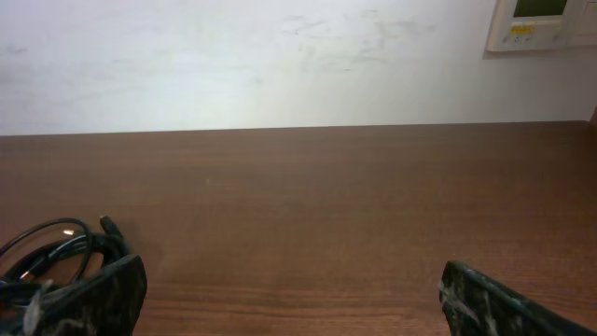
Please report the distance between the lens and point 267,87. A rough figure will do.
588 mm
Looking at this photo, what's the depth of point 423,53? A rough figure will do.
552 mm
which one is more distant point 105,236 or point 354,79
point 354,79
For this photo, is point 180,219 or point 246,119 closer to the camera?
point 180,219
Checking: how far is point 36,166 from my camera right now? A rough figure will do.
528 mm
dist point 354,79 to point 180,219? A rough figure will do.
399 mm
